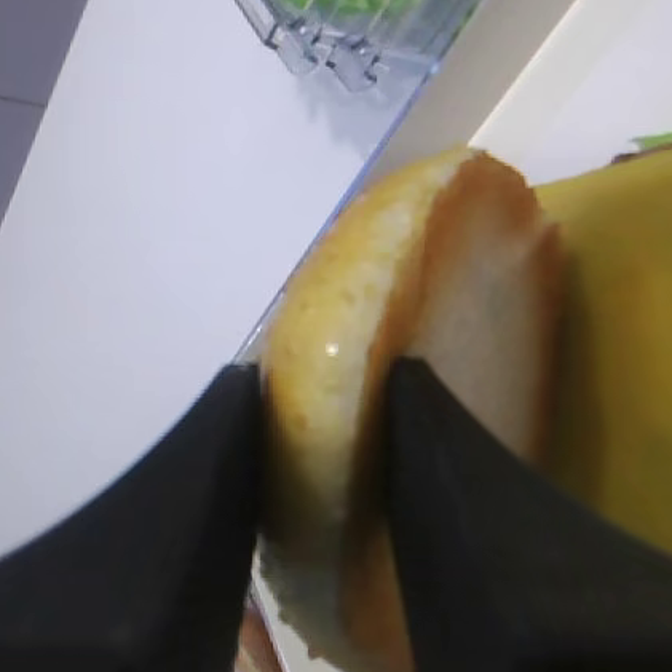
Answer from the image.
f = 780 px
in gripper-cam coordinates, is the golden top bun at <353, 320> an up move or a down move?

up

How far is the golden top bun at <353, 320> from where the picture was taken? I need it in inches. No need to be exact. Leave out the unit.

4

